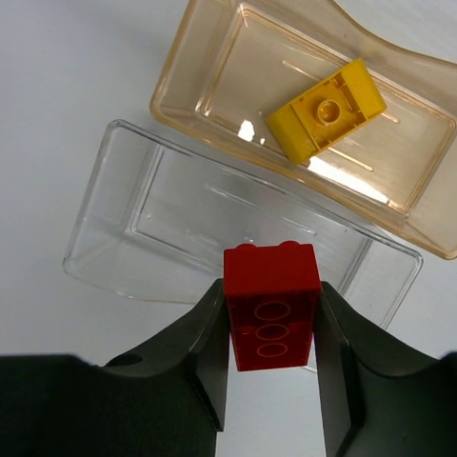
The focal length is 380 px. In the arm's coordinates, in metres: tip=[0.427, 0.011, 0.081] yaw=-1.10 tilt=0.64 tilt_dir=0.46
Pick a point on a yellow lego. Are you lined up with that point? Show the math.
Yellow lego: pixel (344, 100)
Where the gripper would land if it went straight down: (273, 287)
Gap right in the picture ≈ 0.039 m
Gap up in the picture ≈ 0.080 m
Picture right, in the arm's axes = (cos(yaw), sin(yaw)) = (cos(-1.10), sin(-1.10)) = (0.454, -0.891)
Picture up, in the arm's axes = (-sin(yaw), cos(yaw)) = (0.891, 0.454)
Move = gap right × picture right + gap up × picture up = 0.039 × (0.454, -0.891) + 0.080 × (0.891, 0.454) = (0.089, 0.002) m
Goal = tip + move = (0.427, 0.011) + (0.089, 0.002) = (0.516, 0.013) m
Distance to move = √(0.089² + 0.002²) = 0.089 m
Lined up (within 0.02 m)? 0.089 ≥ 0.02, so no
